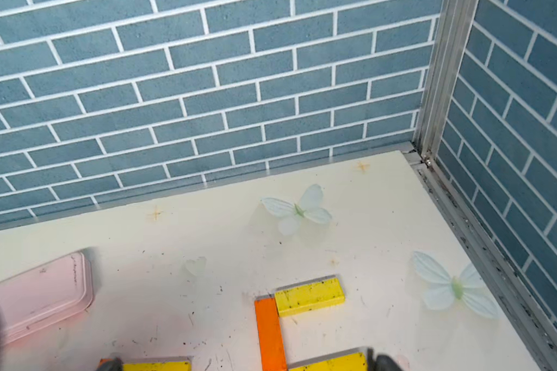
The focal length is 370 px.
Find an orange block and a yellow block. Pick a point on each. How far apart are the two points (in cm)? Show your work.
Orange block: pixel (268, 326), depth ~ 47.8 cm
Yellow block: pixel (315, 295), depth ~ 49.8 cm
Difference across the image ~ 7.2 cm
Depth difference = 49.8 - 47.8 = 2.0 cm
Total distance = sqrt(difference across the image**2 + depth difference**2) = sqrt(7.2**2 + 2.0**2) = 7.5 cm
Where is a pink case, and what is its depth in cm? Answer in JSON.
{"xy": [43, 295], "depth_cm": 53.9}
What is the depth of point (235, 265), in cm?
56.4
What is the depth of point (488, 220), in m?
0.575
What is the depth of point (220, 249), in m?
0.589
